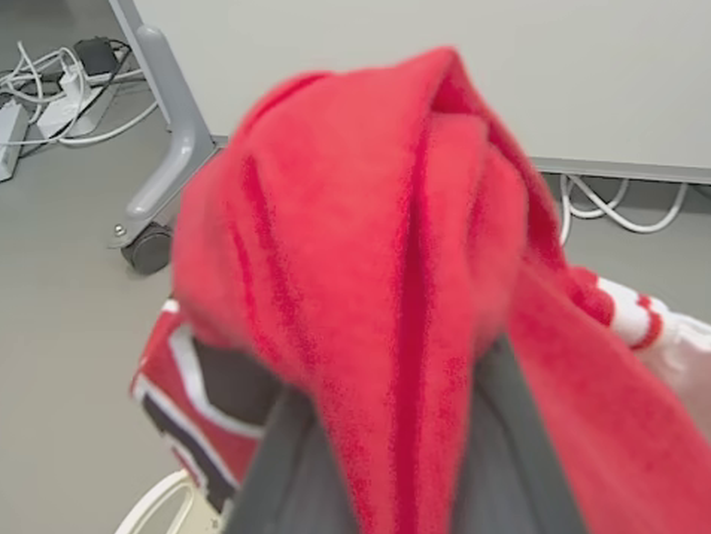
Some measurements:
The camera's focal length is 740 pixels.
> Report the point-to-point distance between the spot at pixel <57, 52> and the spot at pixel <11, 230>.
[A] 0.414 m
[B] 0.604 m
[C] 0.195 m
[D] 0.284 m
[B]
> The spot at pixel <270, 70> and the spot at pixel <72, 436>: distance?
[A] 0.447 m
[B] 0.102 m
[C] 0.213 m
[A]
> Work out how far the spot at pixel <18, 51> is from the camera's viewpoint.
[A] 0.957 m
[B] 0.577 m
[C] 2.634 m
[D] 1.588 m
[D]
> Assess if the spot at pixel <690, 57> is at a larger distance from the camera than the spot at pixel <63, 160>.
[A] Yes
[B] No
[B]
> What's the depth of the spot at pixel <11, 230> in this frame?
[A] 1.087 m
[B] 0.660 m
[A]
